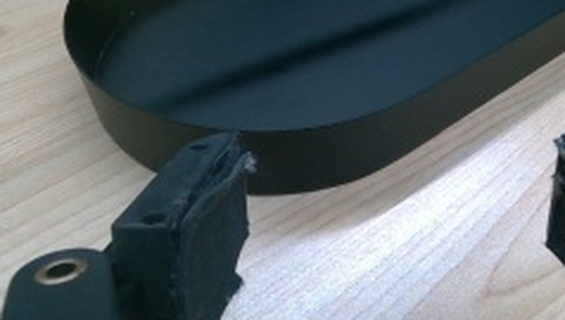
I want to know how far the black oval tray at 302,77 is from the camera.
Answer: approx. 211 millimetres
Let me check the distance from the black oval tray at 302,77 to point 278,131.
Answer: approx. 66 millimetres
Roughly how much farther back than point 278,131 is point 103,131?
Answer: approx. 46 millimetres
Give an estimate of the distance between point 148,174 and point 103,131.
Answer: approx. 29 millimetres
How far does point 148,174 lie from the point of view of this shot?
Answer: approx. 182 millimetres
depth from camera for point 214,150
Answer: approx. 94 millimetres
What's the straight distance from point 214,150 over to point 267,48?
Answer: approx. 138 millimetres
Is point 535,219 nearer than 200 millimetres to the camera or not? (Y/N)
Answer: Y
